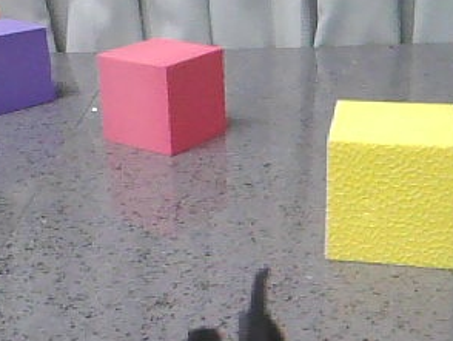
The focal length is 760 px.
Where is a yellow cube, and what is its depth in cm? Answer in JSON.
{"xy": [398, 182], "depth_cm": 33.2}
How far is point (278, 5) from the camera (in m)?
0.76
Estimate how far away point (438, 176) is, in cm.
32.6
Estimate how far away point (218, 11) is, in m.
0.76
